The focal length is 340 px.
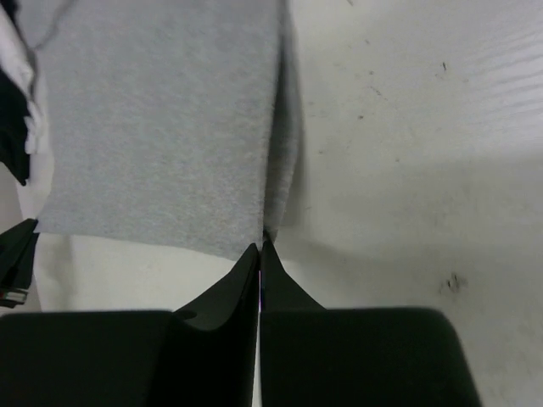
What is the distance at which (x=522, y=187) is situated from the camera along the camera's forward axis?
0.107 meters

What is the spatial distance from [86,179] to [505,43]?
356 mm

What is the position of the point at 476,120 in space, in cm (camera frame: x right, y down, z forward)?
(6.9, -2.9, 11.2)

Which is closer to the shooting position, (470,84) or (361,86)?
(470,84)

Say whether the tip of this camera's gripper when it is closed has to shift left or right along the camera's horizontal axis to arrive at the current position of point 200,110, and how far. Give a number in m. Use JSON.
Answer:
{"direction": "left", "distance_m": 0.039}

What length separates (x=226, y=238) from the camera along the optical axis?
20.7 cm

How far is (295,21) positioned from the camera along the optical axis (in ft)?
0.504

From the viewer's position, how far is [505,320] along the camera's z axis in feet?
0.380

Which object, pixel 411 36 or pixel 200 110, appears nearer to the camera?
pixel 411 36

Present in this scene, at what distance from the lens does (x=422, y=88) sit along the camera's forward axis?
0.122 metres

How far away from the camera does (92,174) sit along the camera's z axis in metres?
0.329

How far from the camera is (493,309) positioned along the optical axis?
11.8 cm

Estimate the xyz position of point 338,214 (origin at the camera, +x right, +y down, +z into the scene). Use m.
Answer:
(0.030, 0.004, 0.155)

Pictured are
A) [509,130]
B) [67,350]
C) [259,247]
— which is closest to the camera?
[67,350]

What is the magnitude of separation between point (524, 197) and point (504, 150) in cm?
1.7

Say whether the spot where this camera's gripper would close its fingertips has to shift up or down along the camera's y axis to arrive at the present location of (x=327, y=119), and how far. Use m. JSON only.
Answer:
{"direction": "up", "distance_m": 0.058}

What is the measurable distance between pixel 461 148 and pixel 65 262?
51.2 cm

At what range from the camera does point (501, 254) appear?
0.372 feet

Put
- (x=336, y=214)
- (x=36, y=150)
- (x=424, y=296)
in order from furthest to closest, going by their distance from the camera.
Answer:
(x=36, y=150), (x=336, y=214), (x=424, y=296)

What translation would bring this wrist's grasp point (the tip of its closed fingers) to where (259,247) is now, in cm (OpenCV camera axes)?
(-0.3, 0.3, 3.7)

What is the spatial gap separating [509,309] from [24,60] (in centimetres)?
52.4

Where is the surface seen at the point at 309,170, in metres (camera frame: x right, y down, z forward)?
(0.018, -0.018, 0.162)

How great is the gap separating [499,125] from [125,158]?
0.261 meters

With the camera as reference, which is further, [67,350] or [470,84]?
[470,84]

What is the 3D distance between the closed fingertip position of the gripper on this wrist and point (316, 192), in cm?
3.9

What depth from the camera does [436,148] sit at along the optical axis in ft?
0.401

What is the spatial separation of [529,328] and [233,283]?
10.1cm
